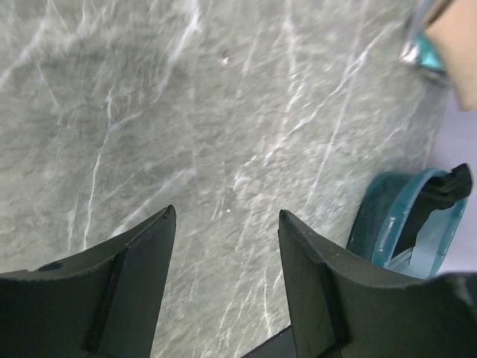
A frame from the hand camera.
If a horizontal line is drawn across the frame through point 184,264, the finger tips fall above it.
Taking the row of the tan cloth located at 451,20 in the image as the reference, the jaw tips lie below it.
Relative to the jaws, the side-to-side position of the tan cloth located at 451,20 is 28.9 cm right.
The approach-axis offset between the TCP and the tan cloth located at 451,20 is 33.7 cm.
